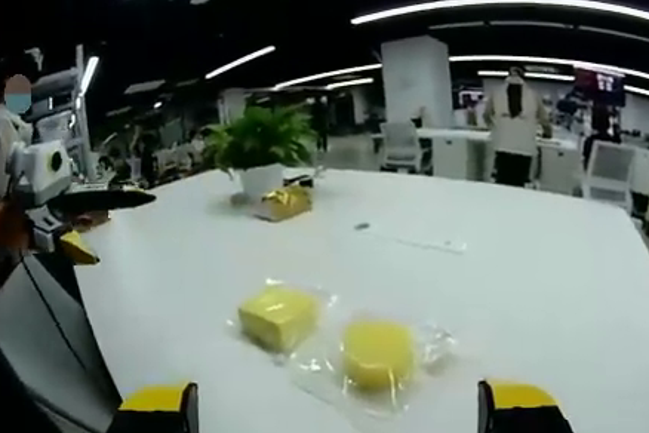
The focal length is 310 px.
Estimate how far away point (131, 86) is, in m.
4.206
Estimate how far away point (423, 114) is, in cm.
523.9
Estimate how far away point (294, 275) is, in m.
0.568
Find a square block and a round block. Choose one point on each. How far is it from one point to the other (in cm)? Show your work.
Square block: pixel (279, 316), depth ≈ 38.4 cm
Round block: pixel (378, 350), depth ≈ 31.2 cm
Gap across the image ≈ 11.8 cm
Depth gap = 38.4 - 31.2 = 7.2 cm
Straight-line distance = sqrt(gap across the image^2 + depth gap^2) = sqrt(11.8^2 + 7.2^2) = 13.8 cm
